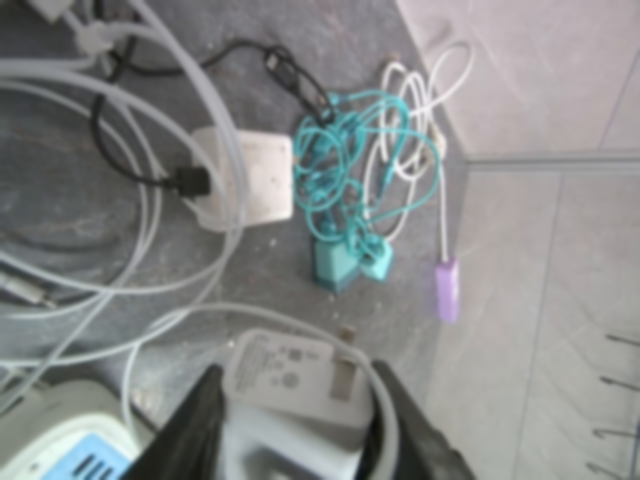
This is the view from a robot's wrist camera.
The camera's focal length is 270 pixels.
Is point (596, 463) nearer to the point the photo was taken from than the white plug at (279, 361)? no
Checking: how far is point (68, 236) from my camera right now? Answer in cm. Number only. 11.6
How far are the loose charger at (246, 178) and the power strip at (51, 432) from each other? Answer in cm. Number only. 13.4
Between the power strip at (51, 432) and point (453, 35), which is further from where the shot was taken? point (453, 35)
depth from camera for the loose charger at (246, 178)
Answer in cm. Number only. 15.1
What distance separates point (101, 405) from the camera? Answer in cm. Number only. 12.0
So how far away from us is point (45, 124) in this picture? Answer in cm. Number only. 10.3
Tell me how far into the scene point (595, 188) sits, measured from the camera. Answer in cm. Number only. 63.2
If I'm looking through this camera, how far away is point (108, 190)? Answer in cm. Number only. 12.5
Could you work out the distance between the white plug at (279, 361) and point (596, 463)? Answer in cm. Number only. 81.7
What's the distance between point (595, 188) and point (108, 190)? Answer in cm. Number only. 86.8
